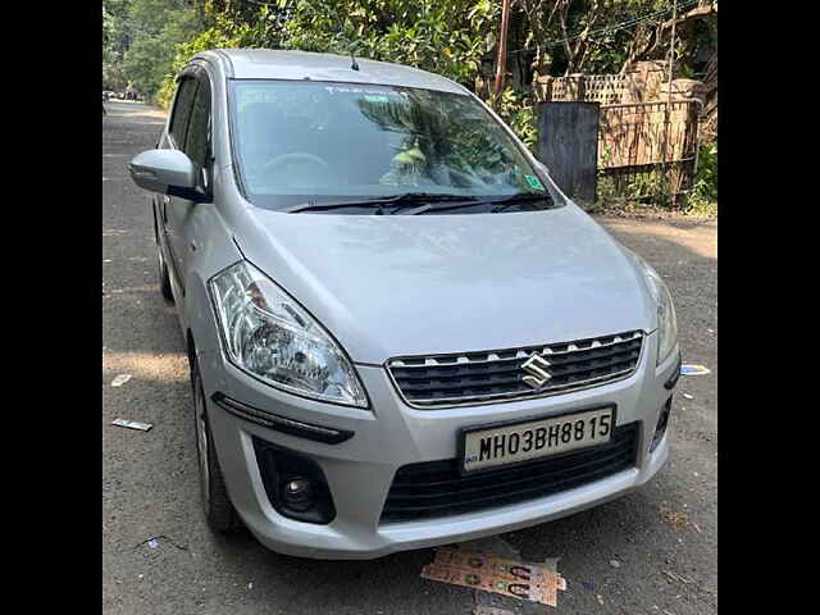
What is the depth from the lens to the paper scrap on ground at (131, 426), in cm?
338.1
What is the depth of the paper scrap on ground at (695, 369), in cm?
425.0
